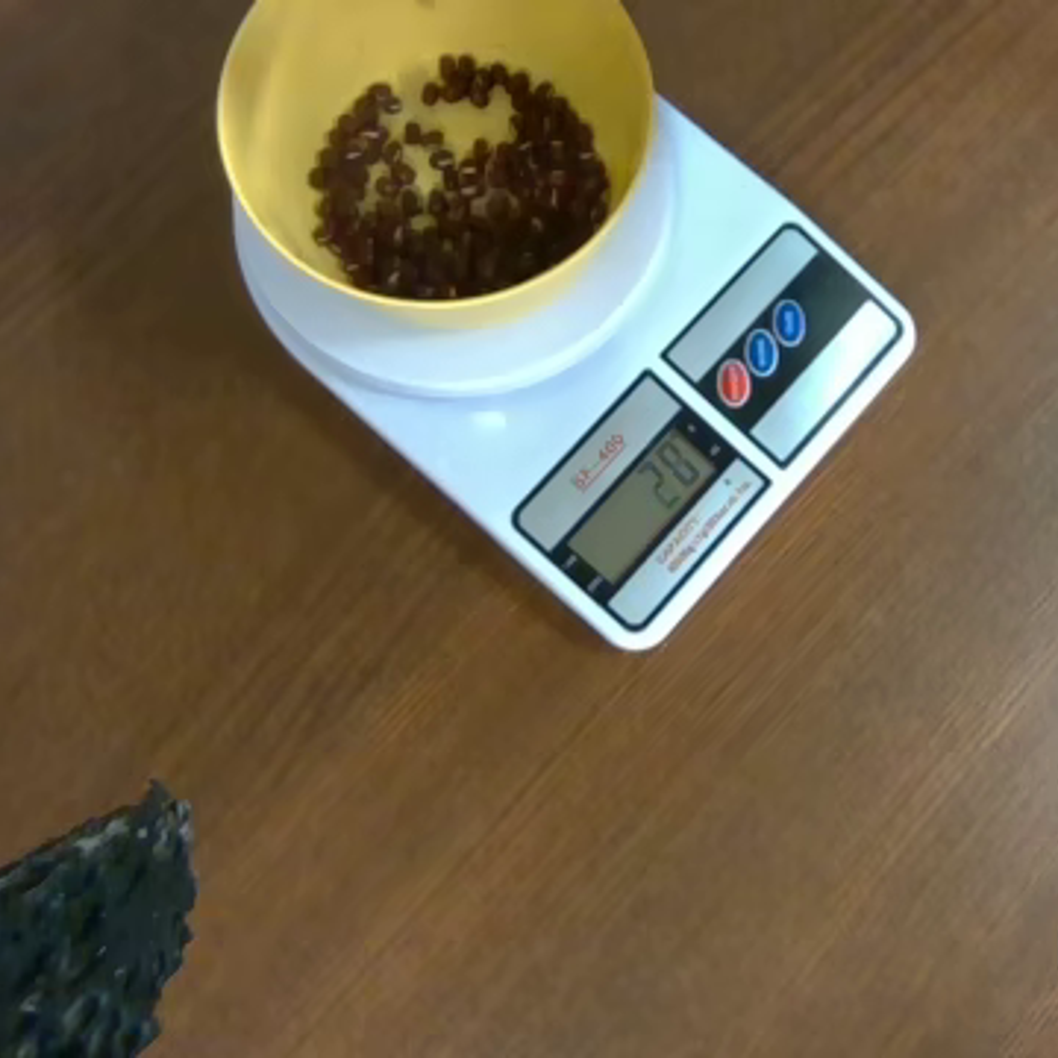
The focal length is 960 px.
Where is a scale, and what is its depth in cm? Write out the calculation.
Position in the image: (624, 421)
Opposite edges: (414, 463), (709, 139)
Size in the image = sqrt((709 - 414)^2 + (463 - 139)^2) = 438 px
True size ≈ 15.1 cm
Distance = focal length * true size / size in the image = 960 * 15.1 / 438 = 33.1 cm
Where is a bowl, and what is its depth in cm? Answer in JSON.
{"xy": [315, 45], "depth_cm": 28.3}
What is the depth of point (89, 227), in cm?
33.9
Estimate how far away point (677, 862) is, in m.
0.305
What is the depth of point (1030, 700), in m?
0.321
